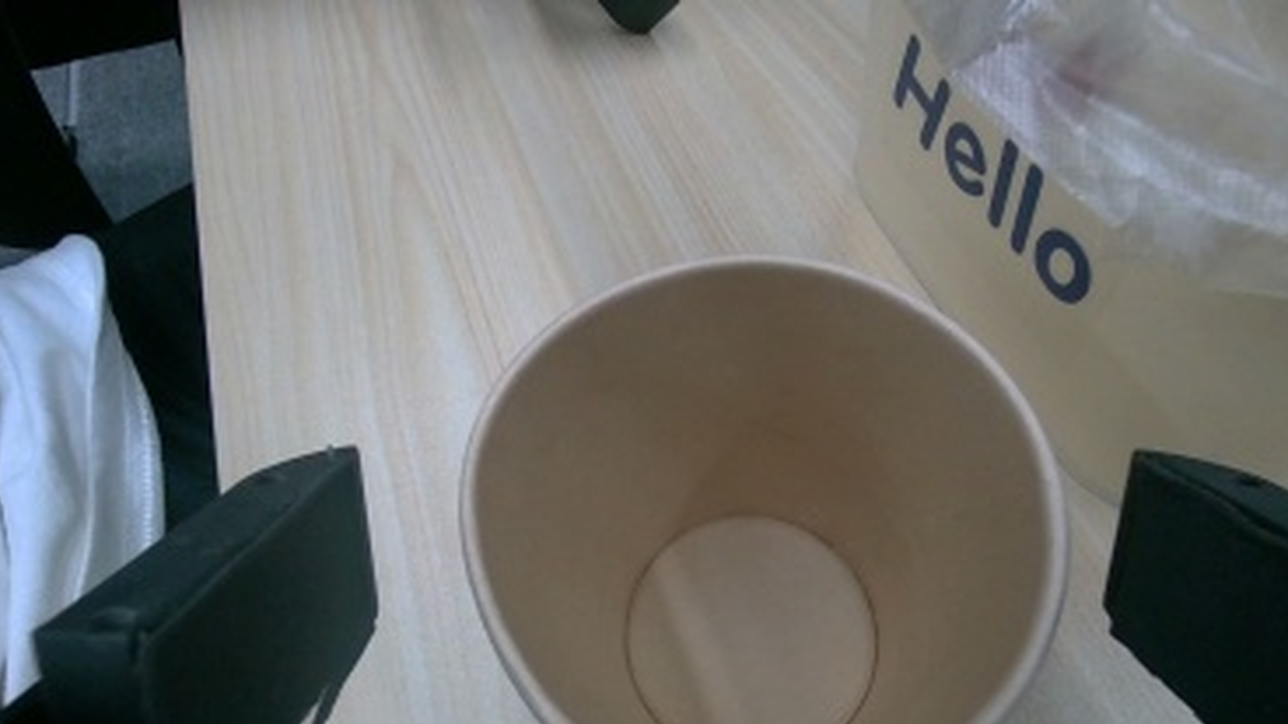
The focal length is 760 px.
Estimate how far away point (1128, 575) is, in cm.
8.5
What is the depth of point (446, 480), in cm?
18.9
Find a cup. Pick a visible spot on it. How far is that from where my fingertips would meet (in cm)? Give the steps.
Where the fingertips would meet: pixel (727, 463), depth ≈ 11.2 cm
Cup: pixel (764, 505), depth ≈ 16.9 cm
Forward = object depth − fingertip depth = 16.9 − 11.2 = 5.7 cm
Right of the fingertips ≈ 1.3 cm
Down from the fingertips ≈ 1.3 cm
Total distance = √(forward² + right² + down²) = √(5.7² + 1.3² + 1.3²) = 6.0 cm
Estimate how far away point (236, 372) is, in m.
0.211
